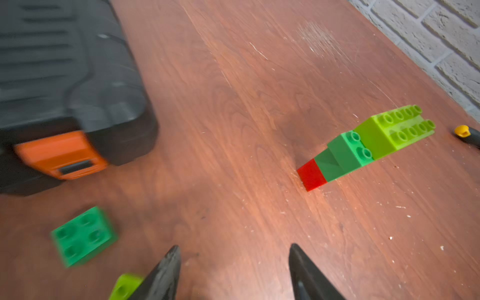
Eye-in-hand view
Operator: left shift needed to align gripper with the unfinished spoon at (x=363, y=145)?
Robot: No
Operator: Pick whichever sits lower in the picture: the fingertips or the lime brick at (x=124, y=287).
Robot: The lime brick at (x=124, y=287) is lower in the picture.
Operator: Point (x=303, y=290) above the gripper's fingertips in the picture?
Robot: No.
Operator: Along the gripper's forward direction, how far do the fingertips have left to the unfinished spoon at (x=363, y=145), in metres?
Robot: The unfinished spoon at (x=363, y=145) is 0.077 metres ahead.
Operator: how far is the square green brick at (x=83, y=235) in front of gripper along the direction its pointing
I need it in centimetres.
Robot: 3.6 centimetres more.
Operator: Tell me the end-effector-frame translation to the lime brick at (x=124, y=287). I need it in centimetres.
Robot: Measured from the fingertips in the tool frame, the lime brick at (x=124, y=287) lies 9.0 centimetres left, 6.2 centimetres down and 1.3 centimetres forward.
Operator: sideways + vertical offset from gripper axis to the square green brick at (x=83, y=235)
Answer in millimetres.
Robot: To line the gripper up with the square green brick at (x=83, y=235) in its own frame, it should move 130 millimetres left and 33 millimetres down.
